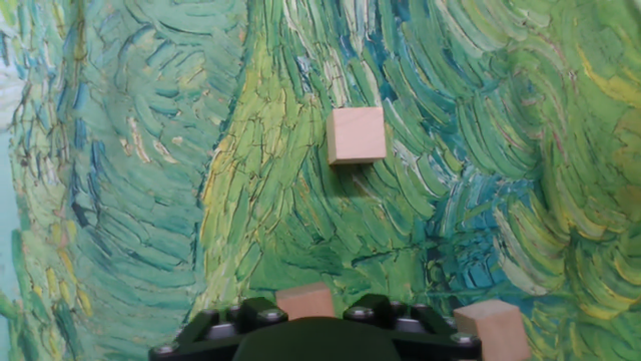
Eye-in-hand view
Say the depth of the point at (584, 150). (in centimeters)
31.3 cm
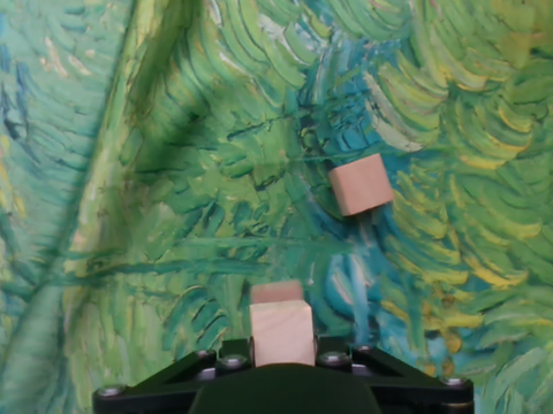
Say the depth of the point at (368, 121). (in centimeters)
34.5 cm
